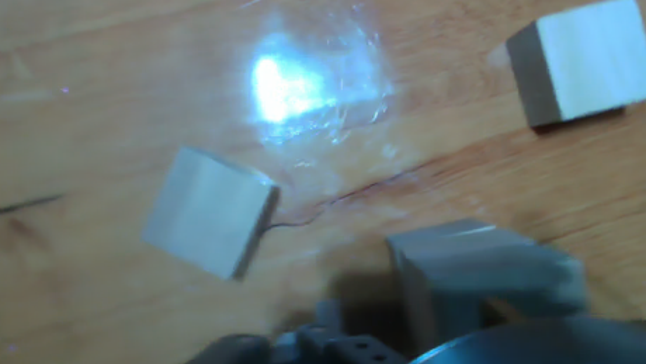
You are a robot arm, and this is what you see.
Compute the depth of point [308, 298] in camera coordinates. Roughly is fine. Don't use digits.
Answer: Forty-three centimetres.
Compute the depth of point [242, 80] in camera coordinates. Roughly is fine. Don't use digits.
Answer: Forty-two centimetres.
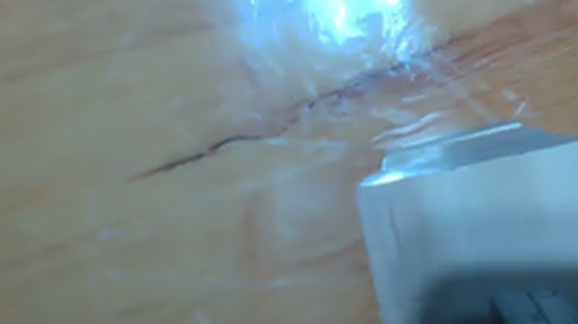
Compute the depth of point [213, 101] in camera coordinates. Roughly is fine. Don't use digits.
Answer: Forty-seven centimetres.
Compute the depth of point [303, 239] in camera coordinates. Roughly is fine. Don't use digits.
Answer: Forty-seven centimetres.
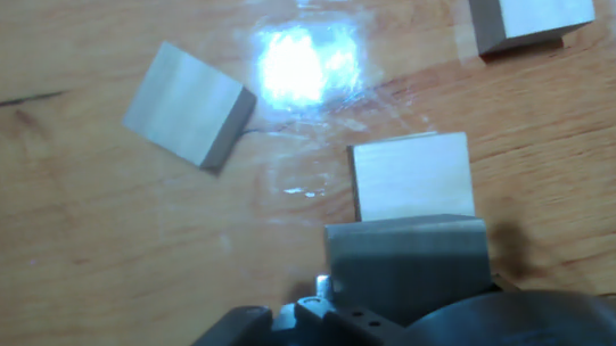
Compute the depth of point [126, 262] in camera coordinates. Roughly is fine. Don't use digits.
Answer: Forty centimetres.
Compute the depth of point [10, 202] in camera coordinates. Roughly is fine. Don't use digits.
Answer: Forty centimetres.
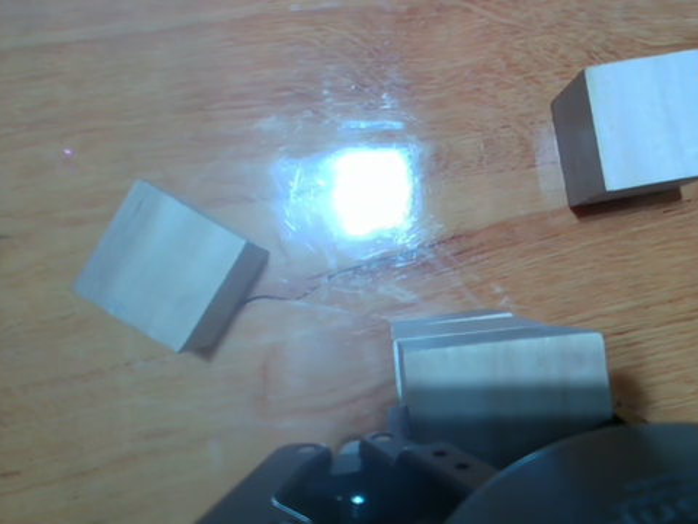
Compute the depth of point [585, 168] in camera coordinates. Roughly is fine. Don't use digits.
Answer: Thirty-three centimetres.
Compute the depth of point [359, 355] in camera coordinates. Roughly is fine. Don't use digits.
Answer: Thirty-six centimetres.
